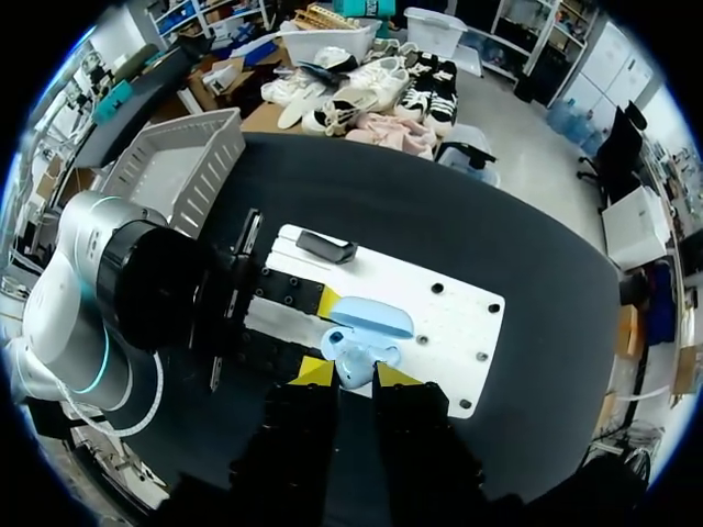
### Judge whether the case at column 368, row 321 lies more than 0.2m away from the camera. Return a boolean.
False

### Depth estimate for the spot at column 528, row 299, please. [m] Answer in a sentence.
In camera coordinates, the spot at column 528, row 299 has a depth of 0.260m.

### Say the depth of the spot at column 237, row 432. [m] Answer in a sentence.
The picture puts the spot at column 237, row 432 at a depth of 0.224m.

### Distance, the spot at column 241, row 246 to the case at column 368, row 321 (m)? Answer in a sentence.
The estimated distance from the case at column 368, row 321 to the spot at column 241, row 246 is 0.096m.

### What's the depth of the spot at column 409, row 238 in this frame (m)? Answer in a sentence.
The spot at column 409, row 238 is at a depth of 0.280m.

